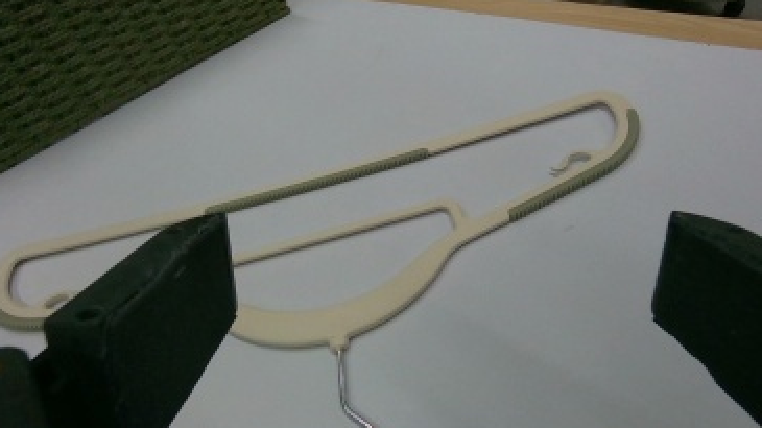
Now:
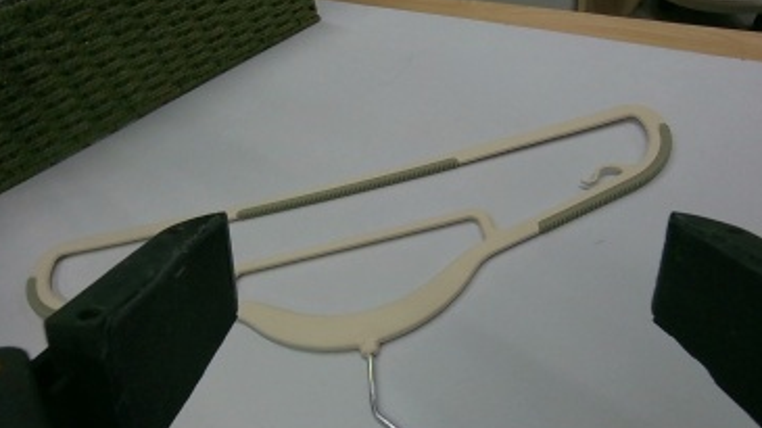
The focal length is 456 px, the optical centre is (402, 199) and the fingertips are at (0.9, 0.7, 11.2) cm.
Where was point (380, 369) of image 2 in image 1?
[350, 363]
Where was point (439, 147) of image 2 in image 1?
[409, 137]
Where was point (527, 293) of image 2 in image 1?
[497, 281]
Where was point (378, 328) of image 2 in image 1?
[348, 322]
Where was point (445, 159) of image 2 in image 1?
[415, 150]
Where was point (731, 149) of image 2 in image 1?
[697, 132]
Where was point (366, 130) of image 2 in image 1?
[336, 122]
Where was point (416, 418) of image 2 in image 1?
[387, 411]
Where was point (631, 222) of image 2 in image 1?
[600, 207]
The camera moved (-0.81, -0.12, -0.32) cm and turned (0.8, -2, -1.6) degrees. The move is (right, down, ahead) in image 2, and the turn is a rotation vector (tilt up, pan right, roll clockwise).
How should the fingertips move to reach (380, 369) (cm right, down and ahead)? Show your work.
In image 1: (350, 363)
Lens distortion: small
Corrected for the turn = (350, 363) rotated by (-0.8, 2, 1.6) degrees = (361, 368)
Parallax in x = 361 − 380 = -19 px
Pixels from centre = 361 − 402 = -41 px
Depth = (focal length × move right − pixels from centre × move ahead) / parallax = (456 × (-0.81) − (-41) × (-0.32)) / (-19) = (-369.36 − 13.12) / (-19) = -382.48 / (-19) = 20.1 cm
Right of the camera = (x − centre x) × depth / focal length = (380 − 402) × 20.1 / 456 = -1.0 cm
Down from the camera = (y − centre y) × depth / focal length = (369 − 199) × 20.1 / 456 = 7.5 cm
From the fingertips = (right, down, depth) − fingertips = (-1.0, 7.5, 20.1) − (0.9, 0.7, 11.2) = (-1.9, 6.8, 8.9) cm
Would the fingertips close on that exact spot? no
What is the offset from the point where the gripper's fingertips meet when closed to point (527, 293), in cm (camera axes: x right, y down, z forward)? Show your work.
In image 1: (497, 281)
Lens distortion: small
Corrected for the turn = (497, 281) rotated by (-0.8, 2, 1.6) degrees = (512, 291)
Parallax in x = 512 − 527 = -15 px
Pixels from centre = 512 − 402 = 110 px
Depth = (focal length × move right − pixels from centre × move ahead) / parallax = (456 × (-0.81) − 110 × (-0.32)) / (-15) = (-369.36 − (-35.2)) / (-15) = -334.16 / (-15) = 22.3 cm
Right of the camera = (x − centre x) × depth / focal length = (527 − 402) × 22.3 / 456 = 6.1 cm
Down from the camera = (y − centre y) × depth / focal length = (293 − 199) × 22.3 / 456 = 4.6 cm
From the fingertips = (right, down, depth) − fingertips = (6.1, 4.6, 22.3) − (0.9, 0.7, 11.2) = (5.2, 3.9, 11.1) cm
Would the fingertips close on that exact spot? no
